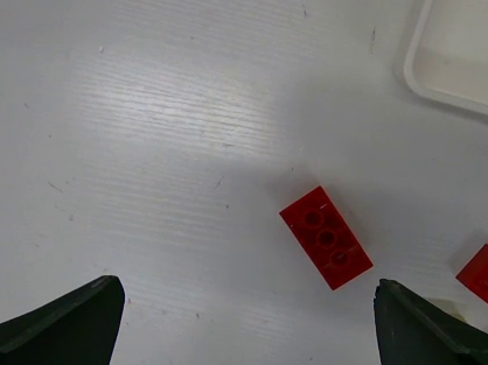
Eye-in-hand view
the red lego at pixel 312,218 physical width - 31 millimeters
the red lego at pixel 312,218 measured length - 62 millimeters
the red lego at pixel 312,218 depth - 294 millimeters
